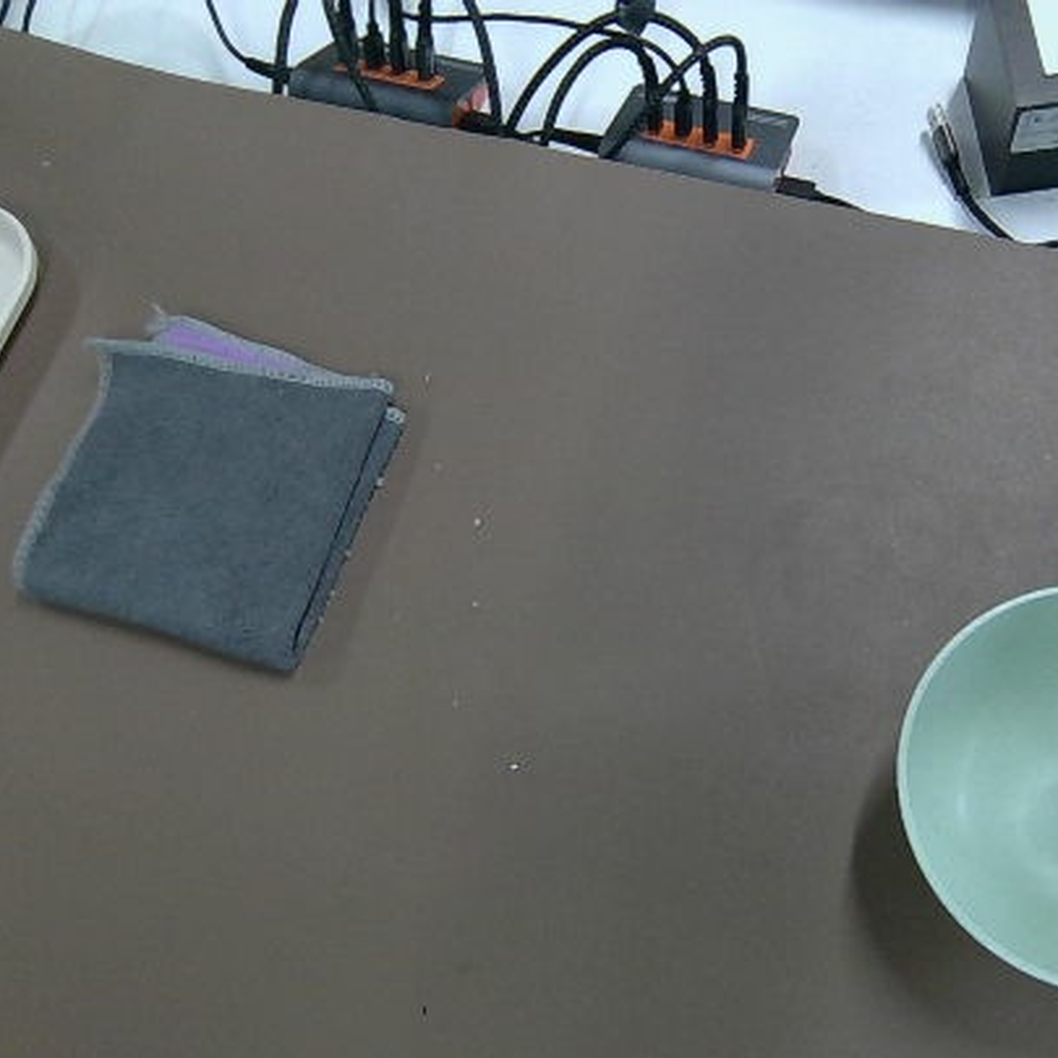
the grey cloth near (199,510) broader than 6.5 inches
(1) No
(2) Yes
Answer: 1
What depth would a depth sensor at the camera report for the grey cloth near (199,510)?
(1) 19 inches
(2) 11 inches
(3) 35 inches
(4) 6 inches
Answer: 1
